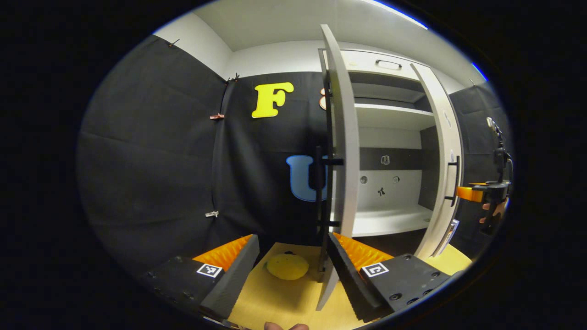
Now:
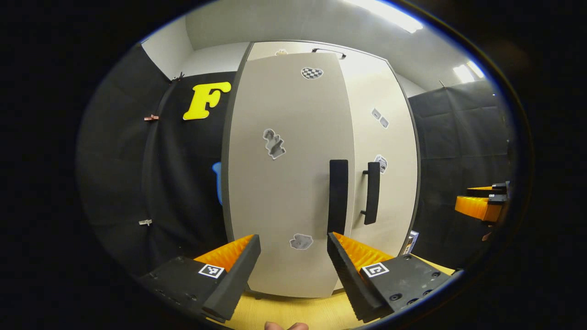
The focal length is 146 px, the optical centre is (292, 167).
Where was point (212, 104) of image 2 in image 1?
[279, 103]
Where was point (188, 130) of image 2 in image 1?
[259, 128]
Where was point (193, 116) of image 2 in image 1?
[262, 114]
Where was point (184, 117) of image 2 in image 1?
[253, 115]
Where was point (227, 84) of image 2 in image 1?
[289, 84]
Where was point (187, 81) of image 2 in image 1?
[245, 81]
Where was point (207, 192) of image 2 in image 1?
[280, 184]
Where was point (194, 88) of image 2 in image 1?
[256, 88]
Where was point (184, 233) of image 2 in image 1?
[251, 222]
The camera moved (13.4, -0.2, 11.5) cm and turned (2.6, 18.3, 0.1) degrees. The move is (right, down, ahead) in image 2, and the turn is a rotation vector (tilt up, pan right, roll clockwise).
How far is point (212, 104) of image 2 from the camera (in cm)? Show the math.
In image 1: (279, 103)
Lens distortion: too large to triangulate
Depth by eye: about 76.9 cm
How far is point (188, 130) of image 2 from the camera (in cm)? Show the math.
In image 1: (259, 128)
Lens distortion: too large to triangulate
Depth by eye: about 71.3 cm
